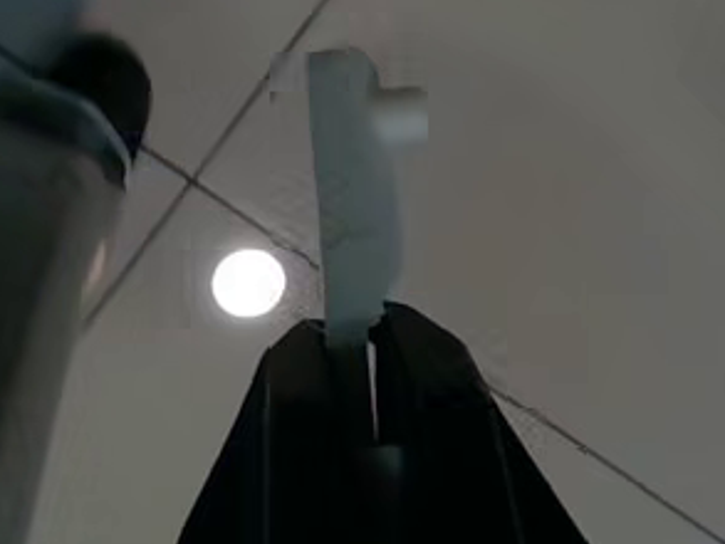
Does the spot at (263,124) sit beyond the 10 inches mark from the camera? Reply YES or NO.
YES.
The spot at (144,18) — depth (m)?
0.607 meters.
